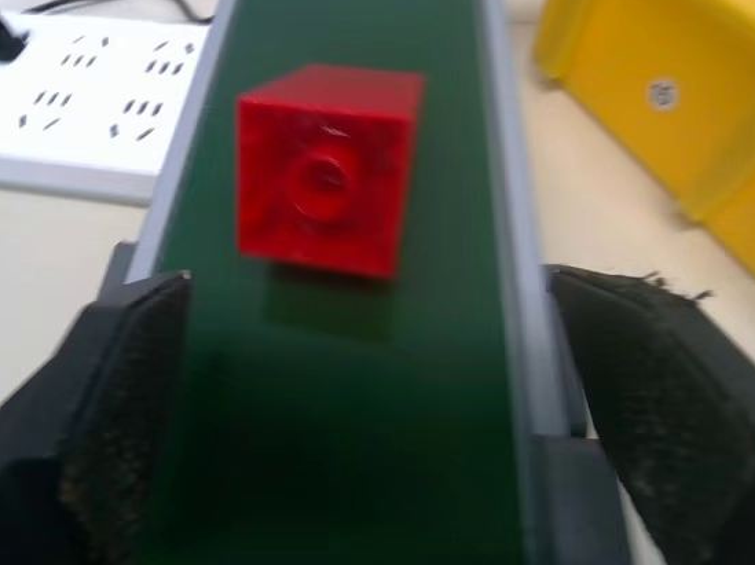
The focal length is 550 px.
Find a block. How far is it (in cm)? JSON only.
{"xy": [326, 131], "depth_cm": 10.1}
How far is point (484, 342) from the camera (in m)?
0.113
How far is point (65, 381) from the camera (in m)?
0.063
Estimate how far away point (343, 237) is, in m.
0.110
